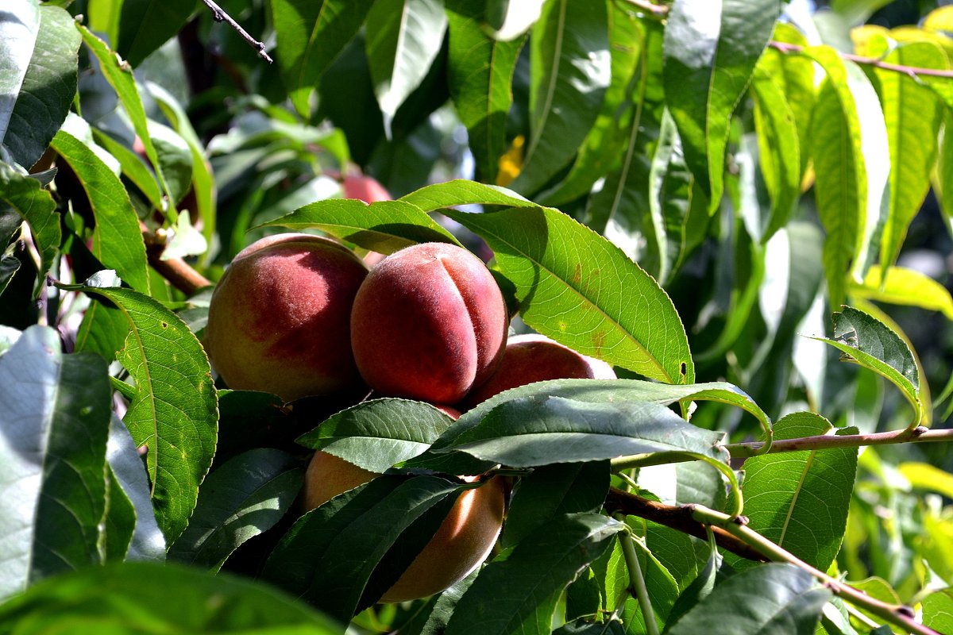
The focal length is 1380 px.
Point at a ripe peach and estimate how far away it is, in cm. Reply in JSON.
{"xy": [445, 543], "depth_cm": 50.6}
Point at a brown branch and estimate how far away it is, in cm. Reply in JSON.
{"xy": [676, 520], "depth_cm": 49.8}
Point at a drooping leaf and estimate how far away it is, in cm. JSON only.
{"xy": [848, 170], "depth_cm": 77.6}
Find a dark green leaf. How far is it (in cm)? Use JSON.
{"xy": [167, 405], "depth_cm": 50.0}
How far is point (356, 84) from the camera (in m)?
0.98
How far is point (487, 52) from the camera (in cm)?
74.2
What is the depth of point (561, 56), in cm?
74.1
